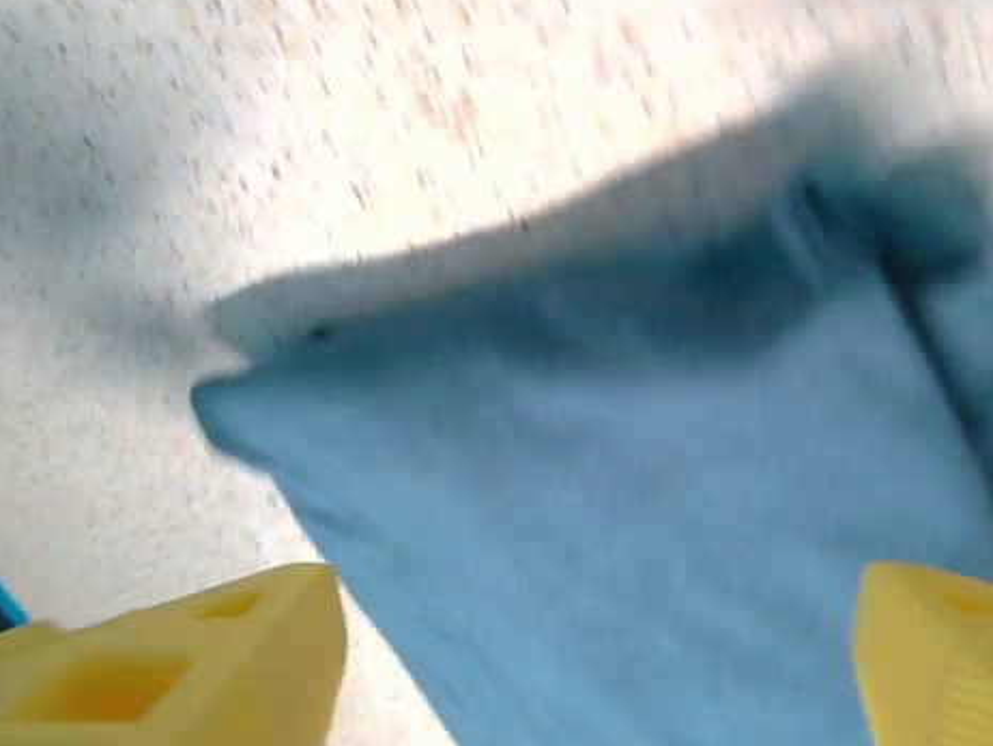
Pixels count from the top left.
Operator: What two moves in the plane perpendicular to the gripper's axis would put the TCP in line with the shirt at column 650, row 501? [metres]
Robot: 0.013 m right, 0.056 m down
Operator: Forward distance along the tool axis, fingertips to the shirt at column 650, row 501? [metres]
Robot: 0.084 m
